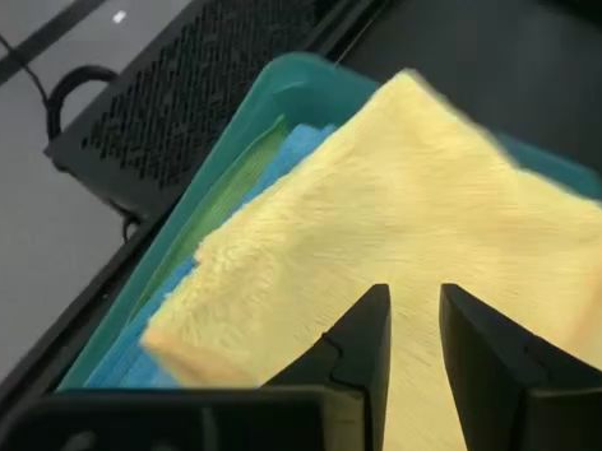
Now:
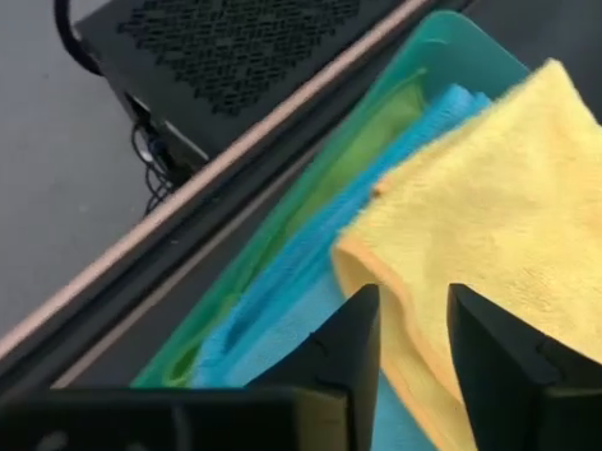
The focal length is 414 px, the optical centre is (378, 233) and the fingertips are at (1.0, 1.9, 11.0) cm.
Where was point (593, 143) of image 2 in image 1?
[461, 144]
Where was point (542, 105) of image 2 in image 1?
[390, 119]
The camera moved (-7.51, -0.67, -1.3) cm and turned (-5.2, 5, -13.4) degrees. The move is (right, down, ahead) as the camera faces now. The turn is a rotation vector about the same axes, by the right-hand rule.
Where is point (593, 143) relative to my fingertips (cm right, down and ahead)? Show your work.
Match in image 1: (461, 144)
Lens distortion: small
Corrected for the turn = (461, 144) rotated by (5.2, -5, 13.4) degrees = (448, 124)
Parallax in x = 448 − 593 = -145 px
Pixels from centre = 448 − 378 = 70 px
Depth = (focal length × move right − pixels from centre × move ahead) / parallax = (414 × (-7.51) − 70 × (-1.3)) / (-145) = (-3109.14 − (-91)) / (-145) = -3018.14 / (-145) = 20.8 cm
Right of the camera = (x − centre x) × depth / focal length = (593 − 378) × 20.8 / 414 = 10.8 cm
Down from the camera = (y − centre y) × depth / focal length = (143 − 233) × 20.8 / 414 = -4.5 cm
Offset = (right, down, depth) − fingertips = (10.8, -4.5, 20.8) − (1.0, 1.9, 11.0) = (9.8, -6.4, 9.8) cm
Would closing now pinch that exact spot? no
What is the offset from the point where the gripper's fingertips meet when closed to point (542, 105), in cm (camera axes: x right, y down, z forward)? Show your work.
Match in image 1: (390, 119)
Lens distortion: small
Corrected for the turn = (390, 119) rotated by (5.2, -5, 13.4) degrees = (385, 80)
Parallax in x = 385 − 542 = -157 px
Pixels from centre = 385 − 378 = 7 px
Depth = (focal length × move right − pixels from centre × move ahead) / parallax = (414 × (-7.51) − 7 × (-1.3)) / (-157) = (-3109.14 − (-9.1)) / (-157) = -3100.04 / (-157) = 19.7 cm
Right of the camera = (x − centre x) × depth / focal length = (542 − 378) × 19.7 / 414 = 7.8 cm
Down from the camera = (y − centre y) × depth / focal length = (105 − 233) × 19.7 / 414 = -6.1 cm
Offset = (right, down, depth) − fingertips = (7.8, -6.1, 19.7) − (1.0, 1.9, 11.0) = (6.8, -8.0, 8.7) cm
Would closing now pinch that exact spot? no
